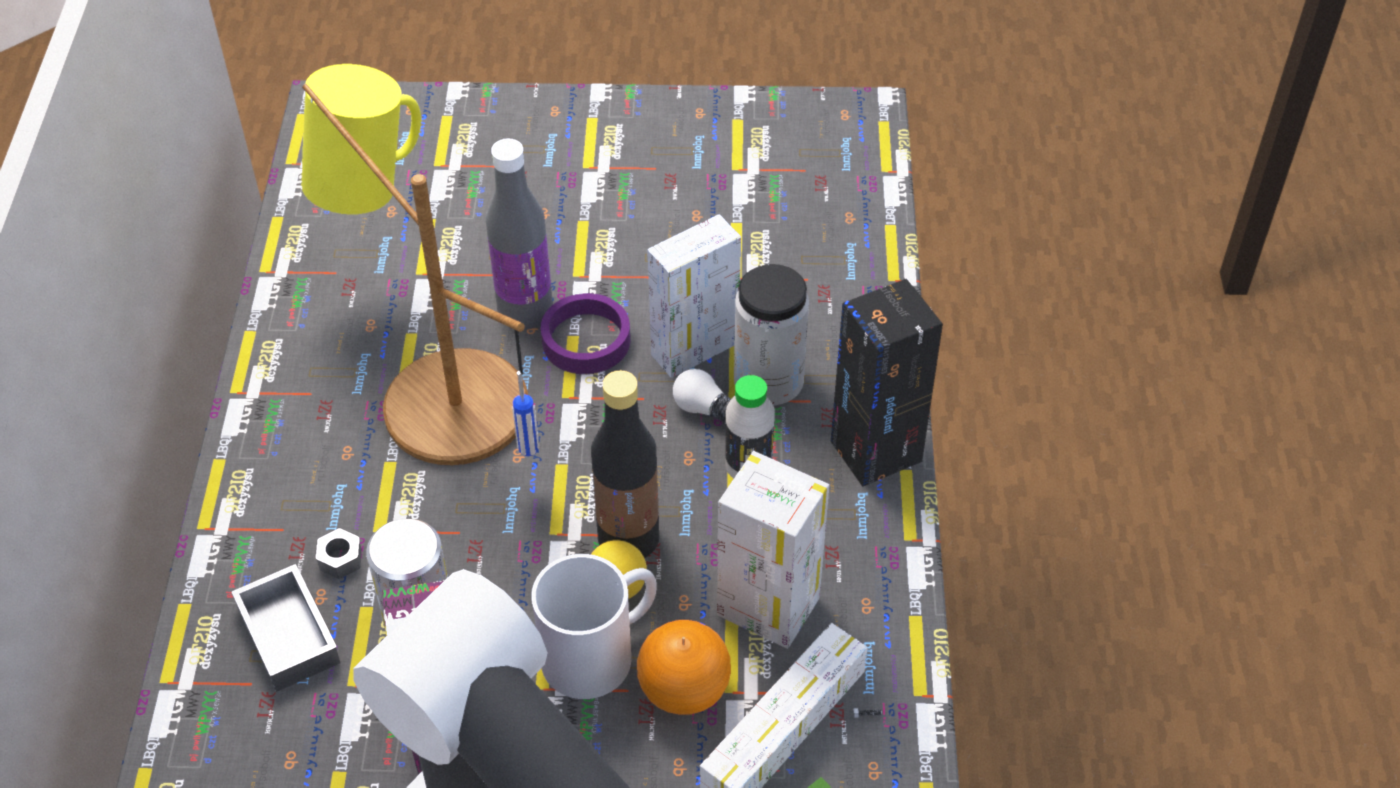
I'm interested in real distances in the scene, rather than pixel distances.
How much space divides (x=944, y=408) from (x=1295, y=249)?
30.19 inches

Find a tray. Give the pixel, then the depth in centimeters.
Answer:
(286, 628), 168.9 centimeters

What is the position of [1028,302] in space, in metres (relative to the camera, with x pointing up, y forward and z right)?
(0.162, 3.216, 0.583)

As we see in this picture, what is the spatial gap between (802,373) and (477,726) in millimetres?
720

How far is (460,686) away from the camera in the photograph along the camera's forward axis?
1.226 metres

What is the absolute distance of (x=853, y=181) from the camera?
2073 millimetres

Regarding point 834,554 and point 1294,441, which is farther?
point 1294,441

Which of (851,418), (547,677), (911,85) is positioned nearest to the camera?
(547,677)

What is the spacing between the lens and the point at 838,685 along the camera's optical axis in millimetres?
1615

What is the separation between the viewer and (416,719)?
4.039 feet

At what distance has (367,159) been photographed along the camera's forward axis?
5.507 feet

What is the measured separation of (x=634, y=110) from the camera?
2.151m

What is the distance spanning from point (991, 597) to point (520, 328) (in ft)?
4.620

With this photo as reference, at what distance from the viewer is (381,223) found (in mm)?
2032

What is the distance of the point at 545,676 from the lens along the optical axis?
1.653m

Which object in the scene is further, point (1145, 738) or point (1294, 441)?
point (1294, 441)

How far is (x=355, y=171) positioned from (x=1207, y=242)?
2007 millimetres

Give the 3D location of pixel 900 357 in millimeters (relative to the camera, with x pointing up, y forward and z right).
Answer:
(33, 1662, 184)
